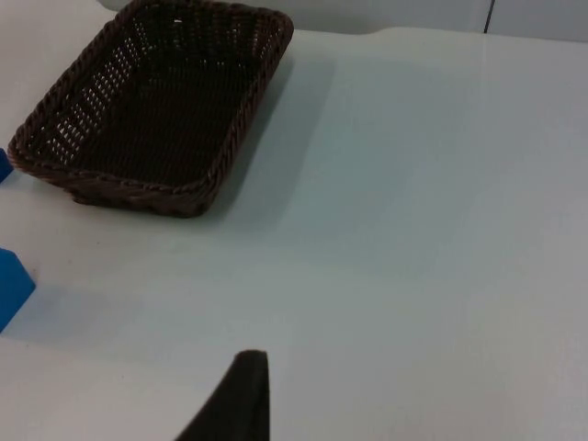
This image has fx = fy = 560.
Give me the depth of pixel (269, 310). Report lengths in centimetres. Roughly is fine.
45 centimeters
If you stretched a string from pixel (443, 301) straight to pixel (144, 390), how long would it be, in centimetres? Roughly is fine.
24 centimeters
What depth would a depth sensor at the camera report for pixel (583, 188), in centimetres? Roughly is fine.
53 centimeters
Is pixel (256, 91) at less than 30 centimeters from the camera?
no
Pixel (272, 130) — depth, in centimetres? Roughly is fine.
60 centimeters
